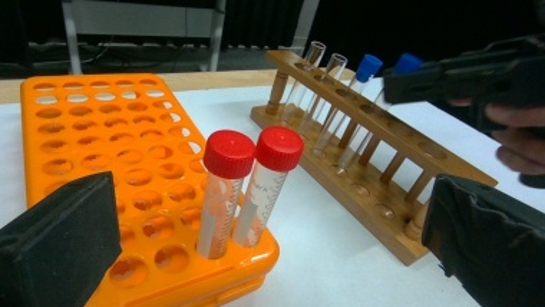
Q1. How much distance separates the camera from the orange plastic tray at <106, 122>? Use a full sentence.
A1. The orange plastic tray at <106, 122> has a depth from the camera of 9.8 in.

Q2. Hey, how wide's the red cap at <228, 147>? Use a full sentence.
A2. Side to side, the width of the red cap at <228, 147> is about 0.7 in.

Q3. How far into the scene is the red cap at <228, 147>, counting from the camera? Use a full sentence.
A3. Relative to the camera, the red cap at <228, 147> sits at a depth of 5.0 in.

